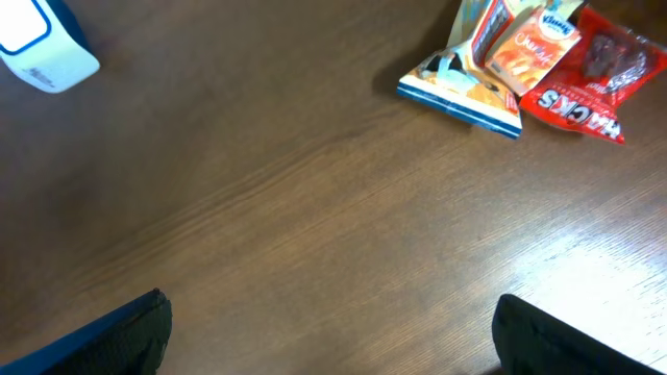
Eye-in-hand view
- distance from camera to the spot at pixel (x=150, y=324) (mm): 85
- distant one of the spot at pixel (x=474, y=122), the spot at pixel (x=305, y=93): spot at pixel (x=305, y=93)
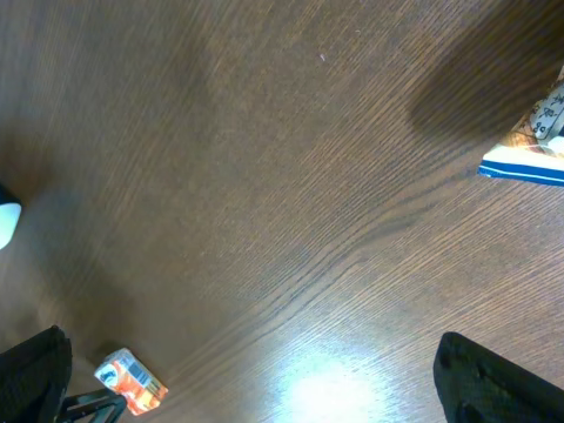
- distance from camera to the spot at pixel (x=309, y=100) (mm): 249
- distant one of the spot at pixel (x=247, y=243), the spot at pixel (x=518, y=69): spot at pixel (x=247, y=243)
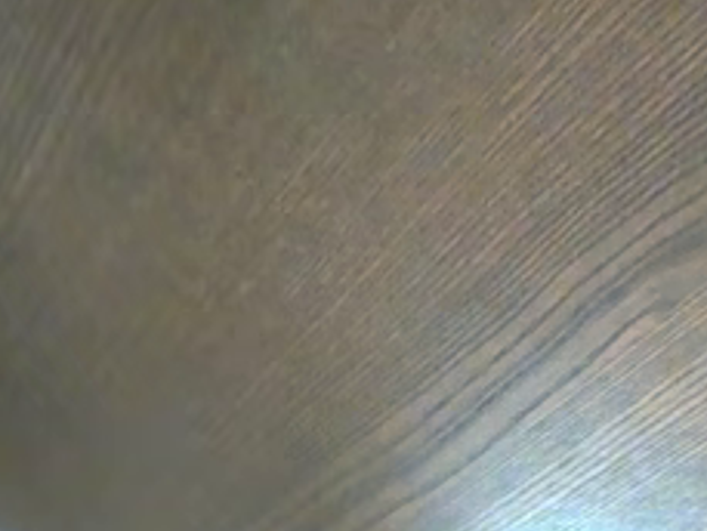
- distance from camera to the spot at pixel (x=248, y=97) (mm): 302
